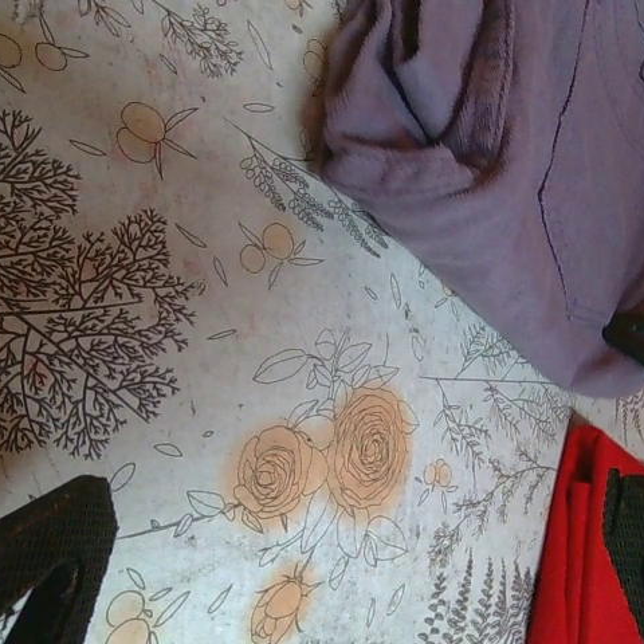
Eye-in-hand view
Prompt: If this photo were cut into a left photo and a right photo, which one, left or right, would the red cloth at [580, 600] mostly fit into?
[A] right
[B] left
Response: [A] right

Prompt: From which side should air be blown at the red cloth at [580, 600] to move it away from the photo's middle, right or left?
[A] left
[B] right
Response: [A] left

